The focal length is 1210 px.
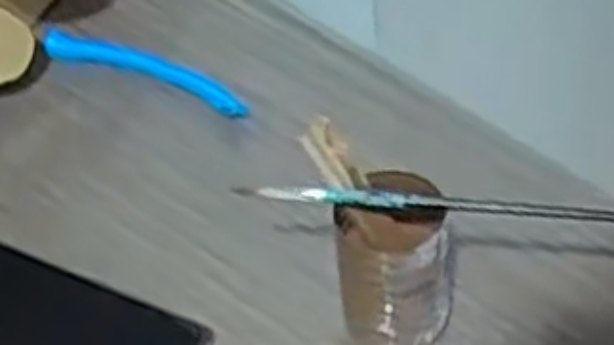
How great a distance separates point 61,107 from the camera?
844 mm

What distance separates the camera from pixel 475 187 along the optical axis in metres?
0.781

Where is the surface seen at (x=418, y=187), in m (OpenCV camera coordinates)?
(0.059, 0.008, 0.641)

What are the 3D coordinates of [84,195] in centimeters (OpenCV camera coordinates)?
(-14.1, 1.4, 78.1)

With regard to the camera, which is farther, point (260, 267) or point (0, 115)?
point (0, 115)

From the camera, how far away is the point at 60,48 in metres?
0.873

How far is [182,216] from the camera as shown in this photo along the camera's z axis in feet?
2.503

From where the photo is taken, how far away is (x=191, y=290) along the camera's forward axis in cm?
72.0

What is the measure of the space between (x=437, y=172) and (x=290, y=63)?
0.134 m

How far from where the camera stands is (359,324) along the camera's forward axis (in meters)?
0.675

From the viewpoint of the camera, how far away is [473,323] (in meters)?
0.688

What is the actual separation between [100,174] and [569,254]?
30.5 cm

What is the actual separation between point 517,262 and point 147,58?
1.022ft

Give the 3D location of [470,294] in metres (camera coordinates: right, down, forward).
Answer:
(0.095, 0.071, 0.702)

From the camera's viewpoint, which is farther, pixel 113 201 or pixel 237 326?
pixel 113 201

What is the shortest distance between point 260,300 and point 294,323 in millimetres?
27

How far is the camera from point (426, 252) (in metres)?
0.620

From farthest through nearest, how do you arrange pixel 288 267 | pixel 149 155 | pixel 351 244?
pixel 149 155, pixel 288 267, pixel 351 244

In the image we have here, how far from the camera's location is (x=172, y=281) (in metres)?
0.723

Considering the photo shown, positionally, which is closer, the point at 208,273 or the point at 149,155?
the point at 208,273

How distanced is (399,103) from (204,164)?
0.135m

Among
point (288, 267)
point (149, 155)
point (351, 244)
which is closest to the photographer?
point (351, 244)

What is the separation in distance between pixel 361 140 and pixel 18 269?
233 millimetres
